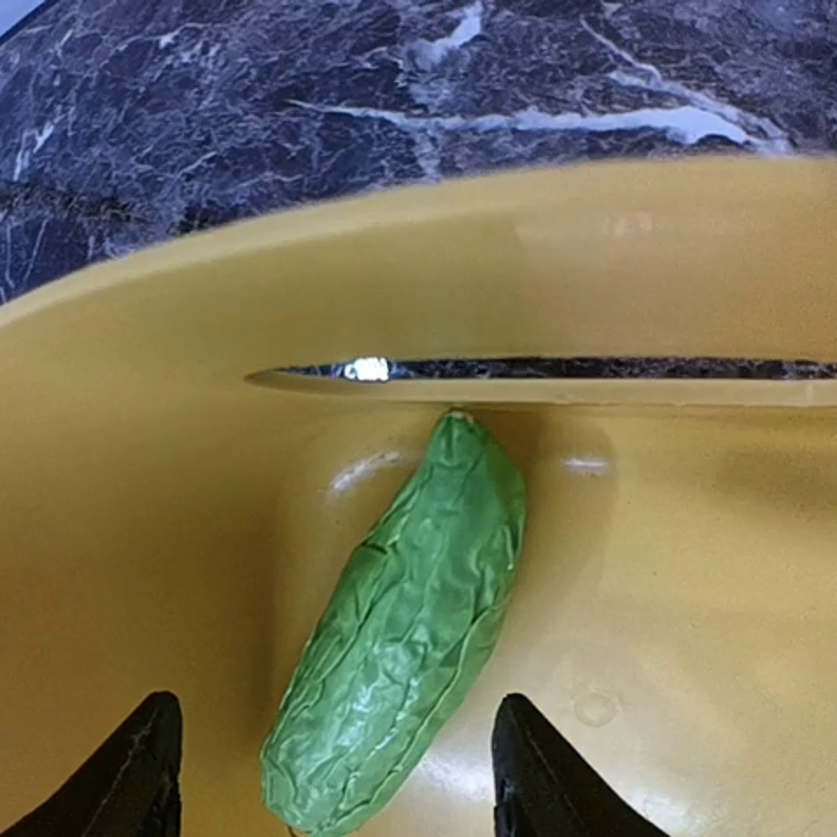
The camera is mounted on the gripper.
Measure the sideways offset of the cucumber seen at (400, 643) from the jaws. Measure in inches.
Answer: Right by 0.5in
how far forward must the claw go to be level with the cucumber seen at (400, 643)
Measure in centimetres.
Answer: 2.4cm
